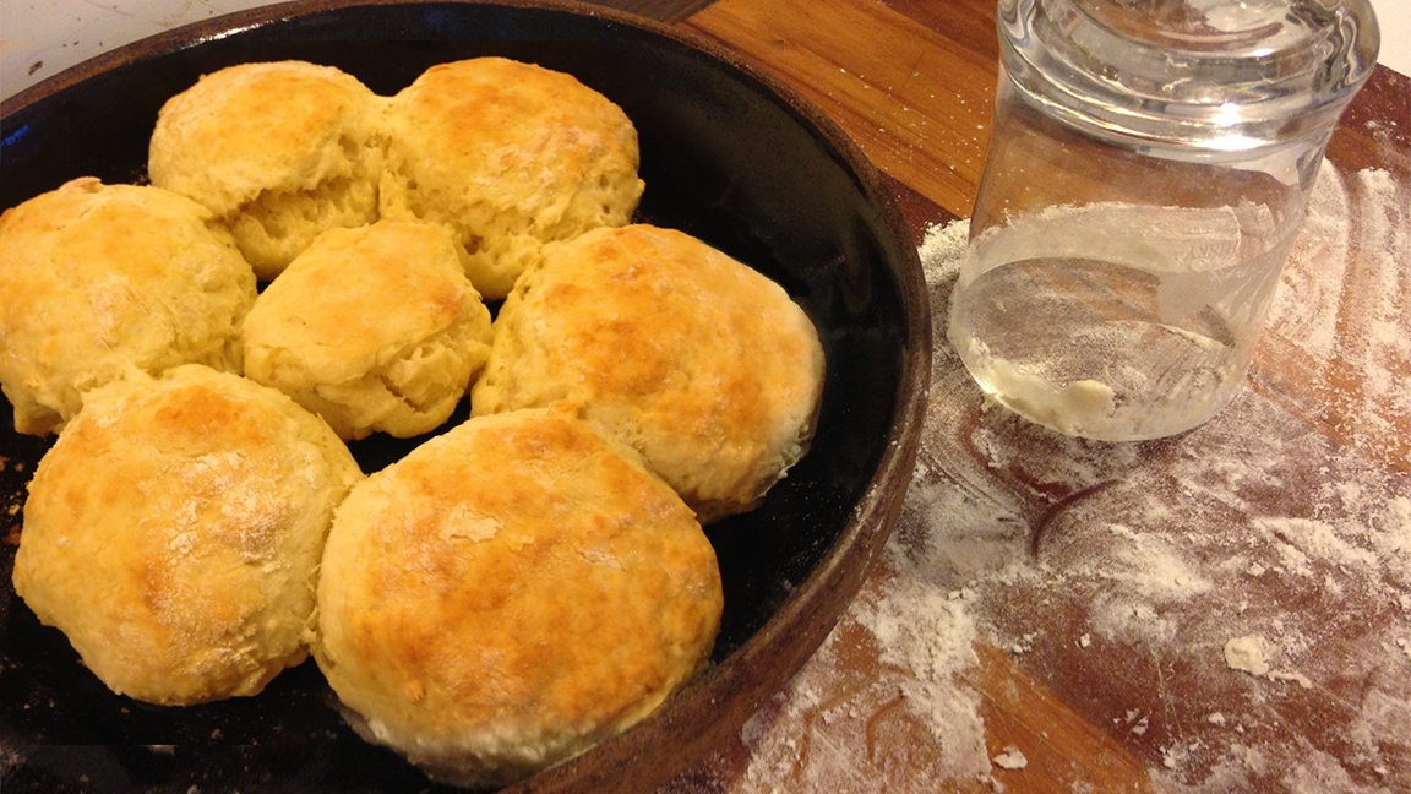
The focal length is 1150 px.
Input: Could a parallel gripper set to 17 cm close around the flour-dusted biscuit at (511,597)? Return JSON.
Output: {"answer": true}
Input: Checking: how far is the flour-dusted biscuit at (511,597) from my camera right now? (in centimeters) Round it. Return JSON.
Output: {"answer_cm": 21}
